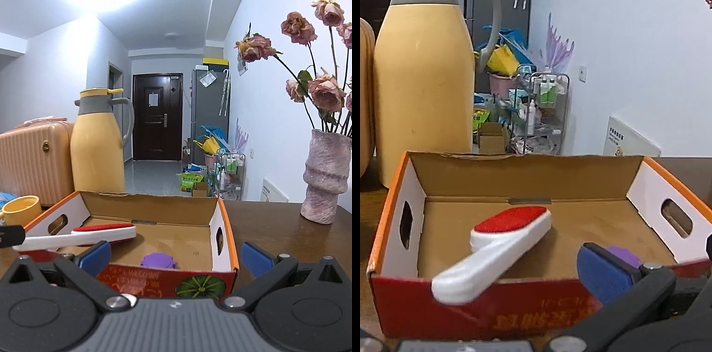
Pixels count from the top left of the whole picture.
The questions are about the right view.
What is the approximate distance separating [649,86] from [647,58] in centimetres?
11.6

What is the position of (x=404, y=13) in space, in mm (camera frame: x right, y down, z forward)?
(-155, -201, 372)

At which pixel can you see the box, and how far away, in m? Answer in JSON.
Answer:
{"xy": [515, 296], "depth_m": 0.236}

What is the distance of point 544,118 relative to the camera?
7.036 feet

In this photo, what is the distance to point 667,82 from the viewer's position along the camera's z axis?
1212 mm

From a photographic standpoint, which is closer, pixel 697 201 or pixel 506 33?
pixel 697 201

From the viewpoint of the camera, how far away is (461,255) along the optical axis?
351 mm

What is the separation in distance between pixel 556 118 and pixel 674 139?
1.057 meters

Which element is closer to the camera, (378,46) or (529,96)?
(378,46)

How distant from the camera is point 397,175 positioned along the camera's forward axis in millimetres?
342

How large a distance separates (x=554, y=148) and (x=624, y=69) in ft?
2.877

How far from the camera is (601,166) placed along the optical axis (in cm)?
47.7

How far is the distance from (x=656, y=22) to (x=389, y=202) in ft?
4.176

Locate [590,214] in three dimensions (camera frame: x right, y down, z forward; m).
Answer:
(0.074, 0.051, 0.459)

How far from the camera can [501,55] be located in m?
2.555

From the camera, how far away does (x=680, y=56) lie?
1117 mm

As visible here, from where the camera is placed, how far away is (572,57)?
2.031 meters

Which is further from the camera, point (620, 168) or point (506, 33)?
point (506, 33)

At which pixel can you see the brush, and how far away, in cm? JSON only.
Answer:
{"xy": [492, 255], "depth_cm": 23.0}
